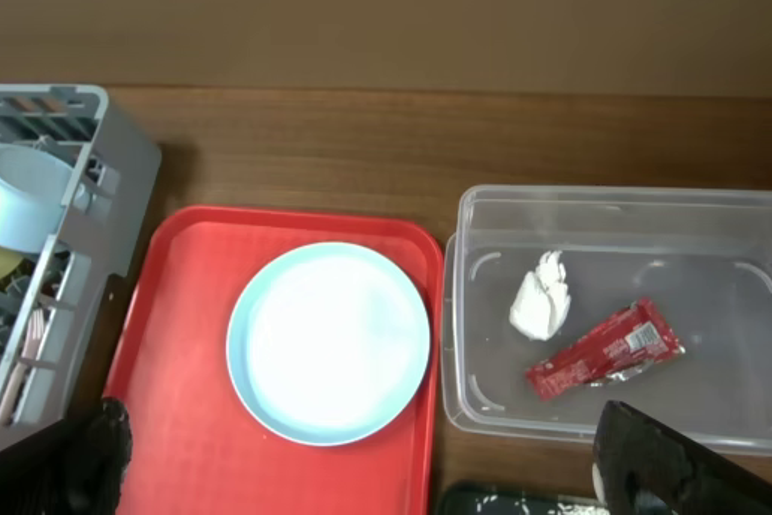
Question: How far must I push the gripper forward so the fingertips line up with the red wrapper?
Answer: Around 27 cm to go.

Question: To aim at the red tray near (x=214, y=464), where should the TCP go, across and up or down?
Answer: Shift 13 cm to the left and 28 cm down.

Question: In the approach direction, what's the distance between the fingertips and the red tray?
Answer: Roughly 23 cm.

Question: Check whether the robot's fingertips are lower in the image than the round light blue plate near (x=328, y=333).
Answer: Yes.

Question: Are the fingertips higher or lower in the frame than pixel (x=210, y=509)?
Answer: The fingertips are higher in the frame.

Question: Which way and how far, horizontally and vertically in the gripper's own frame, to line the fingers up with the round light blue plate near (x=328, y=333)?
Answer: The alignment correction needed for the round light blue plate near (x=328, y=333) in gripper coordinates is 3 cm to the left and 20 cm down.

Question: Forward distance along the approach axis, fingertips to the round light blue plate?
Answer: I'd say 31 cm.

